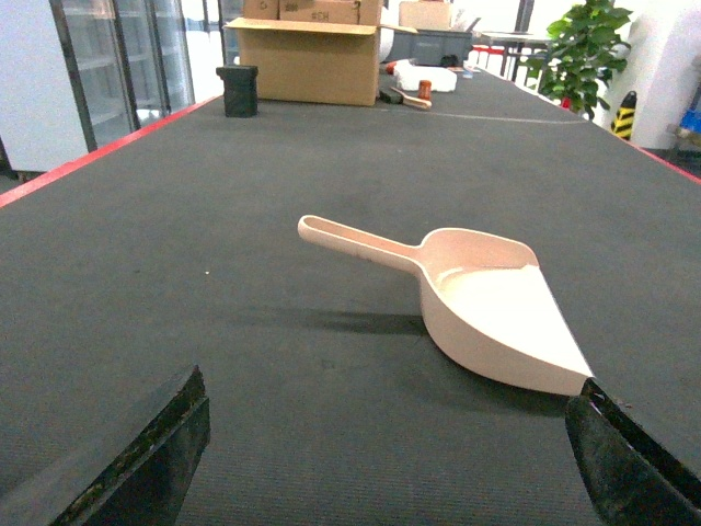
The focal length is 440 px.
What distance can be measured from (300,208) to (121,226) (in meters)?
0.262

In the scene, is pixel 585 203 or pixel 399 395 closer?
pixel 399 395

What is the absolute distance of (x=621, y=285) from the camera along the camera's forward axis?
0.547 meters

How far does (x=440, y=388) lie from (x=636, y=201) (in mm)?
676

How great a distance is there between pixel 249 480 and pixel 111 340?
0.210 m

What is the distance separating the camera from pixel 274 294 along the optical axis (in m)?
0.491

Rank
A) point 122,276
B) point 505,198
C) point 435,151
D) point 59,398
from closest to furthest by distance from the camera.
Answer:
point 59,398 → point 122,276 → point 505,198 → point 435,151

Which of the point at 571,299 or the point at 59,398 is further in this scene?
the point at 571,299

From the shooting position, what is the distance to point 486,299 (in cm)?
49.4

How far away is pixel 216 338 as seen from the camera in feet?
1.389

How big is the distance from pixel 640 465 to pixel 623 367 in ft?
1.288

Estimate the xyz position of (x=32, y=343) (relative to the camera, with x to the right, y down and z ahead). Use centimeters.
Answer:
(-30.4, 6.6, 40.4)

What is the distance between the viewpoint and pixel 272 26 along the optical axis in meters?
1.315

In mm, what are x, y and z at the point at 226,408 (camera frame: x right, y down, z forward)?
(-108, 109, 352)

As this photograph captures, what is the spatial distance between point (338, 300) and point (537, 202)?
0.488 metres

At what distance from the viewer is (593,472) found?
0.303 ft

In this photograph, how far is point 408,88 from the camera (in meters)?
1.871

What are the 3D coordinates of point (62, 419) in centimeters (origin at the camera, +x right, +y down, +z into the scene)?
(-22.9, 11.3, 33.5)

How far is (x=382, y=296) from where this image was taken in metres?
0.495

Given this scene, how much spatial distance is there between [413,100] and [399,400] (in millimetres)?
1354

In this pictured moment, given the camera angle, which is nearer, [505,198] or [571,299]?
[571,299]

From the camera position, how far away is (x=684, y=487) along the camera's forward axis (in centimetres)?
6.9

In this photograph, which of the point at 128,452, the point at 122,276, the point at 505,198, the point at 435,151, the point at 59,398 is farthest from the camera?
the point at 435,151
